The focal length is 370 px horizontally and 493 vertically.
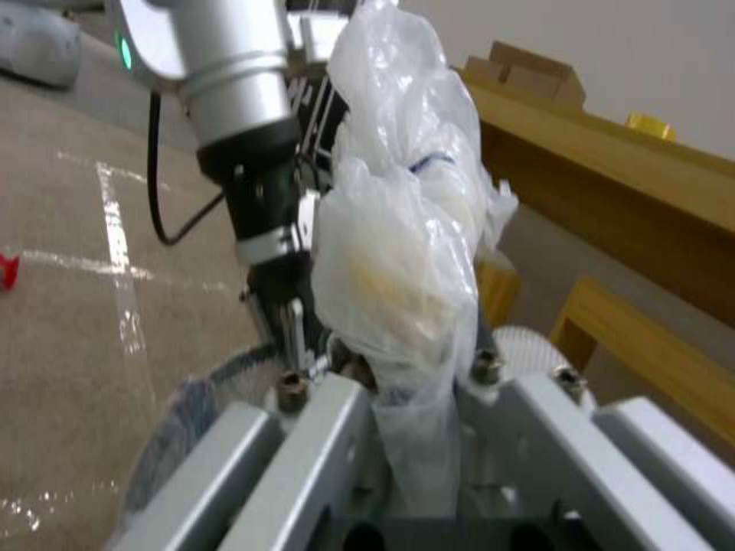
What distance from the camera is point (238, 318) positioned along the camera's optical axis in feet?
3.308

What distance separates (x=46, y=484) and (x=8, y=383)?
0.175 metres

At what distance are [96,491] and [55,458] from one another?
7.4 cm

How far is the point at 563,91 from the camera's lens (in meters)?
1.062

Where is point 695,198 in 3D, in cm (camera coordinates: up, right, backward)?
(11.5, 66.1, -74.6)

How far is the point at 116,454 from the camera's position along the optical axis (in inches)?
23.46

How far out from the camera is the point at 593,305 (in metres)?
0.797

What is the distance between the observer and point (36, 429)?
565 millimetres

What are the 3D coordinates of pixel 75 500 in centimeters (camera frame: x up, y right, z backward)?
(-23.9, -41.1, -52.1)

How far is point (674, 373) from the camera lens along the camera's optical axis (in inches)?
27.50

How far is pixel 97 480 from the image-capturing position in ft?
1.820

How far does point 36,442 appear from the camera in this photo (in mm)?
553

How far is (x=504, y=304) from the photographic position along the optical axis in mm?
1052

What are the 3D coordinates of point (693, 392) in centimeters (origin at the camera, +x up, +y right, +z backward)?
(-16.3, 59.7, -67.8)

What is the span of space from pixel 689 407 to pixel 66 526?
100.1 cm

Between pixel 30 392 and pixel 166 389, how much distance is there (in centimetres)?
20.1
